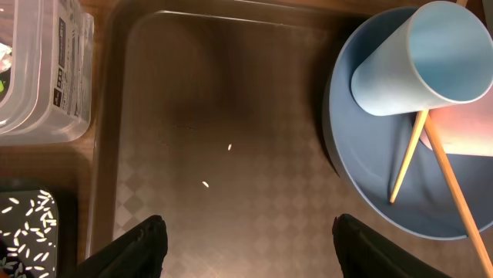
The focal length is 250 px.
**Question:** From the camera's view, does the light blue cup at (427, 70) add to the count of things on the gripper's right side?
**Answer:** yes

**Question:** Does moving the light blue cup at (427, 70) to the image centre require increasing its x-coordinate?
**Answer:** no

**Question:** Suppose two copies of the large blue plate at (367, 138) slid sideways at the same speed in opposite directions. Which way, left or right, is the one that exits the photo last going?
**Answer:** left

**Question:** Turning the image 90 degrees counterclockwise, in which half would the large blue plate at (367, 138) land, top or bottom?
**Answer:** top

